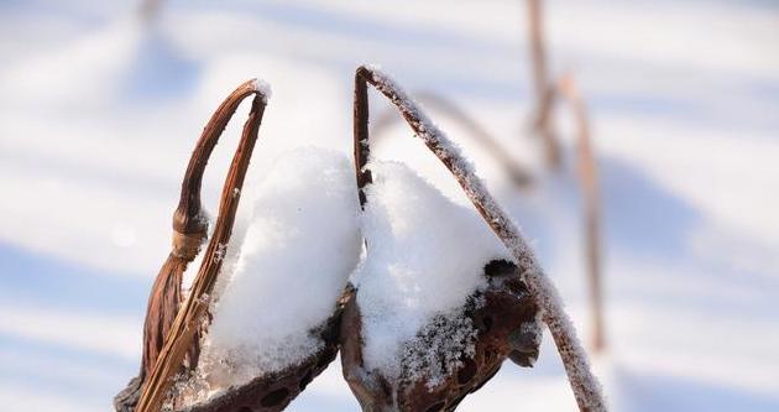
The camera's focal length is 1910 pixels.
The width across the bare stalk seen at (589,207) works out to 1 centimetre.
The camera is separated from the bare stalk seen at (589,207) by 139 centimetres.
